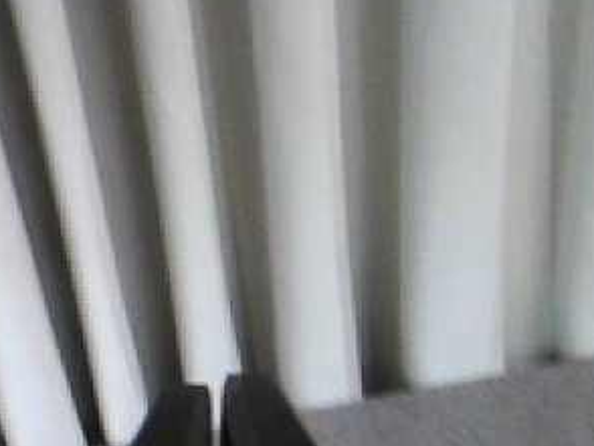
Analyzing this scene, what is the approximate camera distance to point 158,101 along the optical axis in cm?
65.6

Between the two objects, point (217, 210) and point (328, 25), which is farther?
point (217, 210)

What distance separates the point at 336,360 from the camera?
0.80m

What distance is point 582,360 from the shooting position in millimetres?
848

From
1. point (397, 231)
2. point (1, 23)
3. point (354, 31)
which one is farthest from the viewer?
point (397, 231)

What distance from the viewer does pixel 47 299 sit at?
2.416ft

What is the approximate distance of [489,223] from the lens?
2.442 ft

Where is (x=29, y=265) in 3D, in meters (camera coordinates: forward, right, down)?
(0.708, -0.194, 0.031)

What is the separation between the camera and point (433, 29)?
0.66 m

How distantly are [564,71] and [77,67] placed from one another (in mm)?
352

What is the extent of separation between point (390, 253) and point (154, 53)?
0.27 metres

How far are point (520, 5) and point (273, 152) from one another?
0.19 metres

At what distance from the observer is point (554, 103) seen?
754 mm

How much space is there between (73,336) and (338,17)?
32.5 cm

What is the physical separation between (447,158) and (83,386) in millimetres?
340

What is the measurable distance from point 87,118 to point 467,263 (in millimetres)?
309

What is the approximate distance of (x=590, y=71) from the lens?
28.45 inches

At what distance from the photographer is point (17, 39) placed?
2.109ft

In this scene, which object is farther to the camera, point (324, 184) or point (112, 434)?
point (112, 434)

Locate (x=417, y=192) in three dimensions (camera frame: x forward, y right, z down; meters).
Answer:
(0.740, 0.089, -0.023)

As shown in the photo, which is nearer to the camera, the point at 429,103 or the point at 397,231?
the point at 429,103

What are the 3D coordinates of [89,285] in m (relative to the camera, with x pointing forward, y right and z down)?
(0.720, -0.152, 0.046)

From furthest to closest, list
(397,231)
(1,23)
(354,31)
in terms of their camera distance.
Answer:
(397,231), (354,31), (1,23)
